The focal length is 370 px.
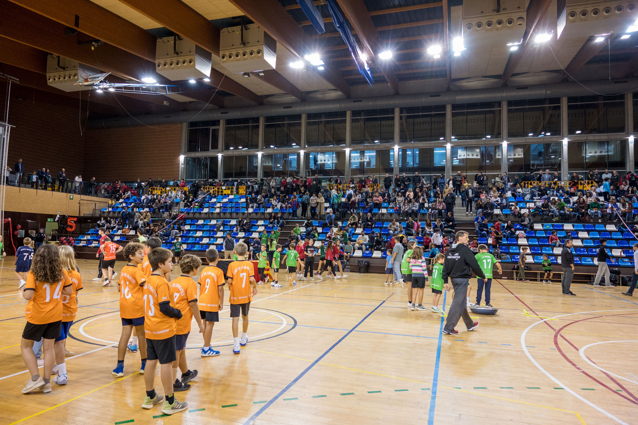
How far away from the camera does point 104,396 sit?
3932 mm

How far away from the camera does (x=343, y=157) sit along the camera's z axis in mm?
28500

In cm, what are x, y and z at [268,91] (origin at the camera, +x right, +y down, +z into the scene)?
(-370, -886, 2677)

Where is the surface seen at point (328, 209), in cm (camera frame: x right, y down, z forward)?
(57, -21, 2253)

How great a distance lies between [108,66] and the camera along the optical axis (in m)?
18.5

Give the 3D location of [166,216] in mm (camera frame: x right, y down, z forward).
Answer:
(-10401, 293, 24922)

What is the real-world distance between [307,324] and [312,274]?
797 cm

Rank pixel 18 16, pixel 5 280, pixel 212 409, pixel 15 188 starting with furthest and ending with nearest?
1. pixel 15 188
2. pixel 18 16
3. pixel 5 280
4. pixel 212 409

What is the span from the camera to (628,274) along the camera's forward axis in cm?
1531

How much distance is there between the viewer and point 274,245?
1577 cm

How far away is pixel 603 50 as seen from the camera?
20.5m

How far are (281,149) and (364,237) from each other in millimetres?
13131

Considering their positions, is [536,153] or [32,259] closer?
[32,259]

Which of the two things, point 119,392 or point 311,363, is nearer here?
point 119,392

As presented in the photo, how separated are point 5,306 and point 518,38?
1845 centimetres

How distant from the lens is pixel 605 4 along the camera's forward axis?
11641mm

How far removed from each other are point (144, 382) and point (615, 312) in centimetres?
1060

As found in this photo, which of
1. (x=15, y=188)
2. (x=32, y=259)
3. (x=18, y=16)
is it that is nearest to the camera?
(x=32, y=259)

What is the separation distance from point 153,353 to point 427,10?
62.7 ft

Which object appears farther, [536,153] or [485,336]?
[536,153]

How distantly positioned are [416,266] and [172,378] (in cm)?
624

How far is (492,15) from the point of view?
13422 millimetres

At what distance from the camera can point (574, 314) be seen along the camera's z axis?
8742mm
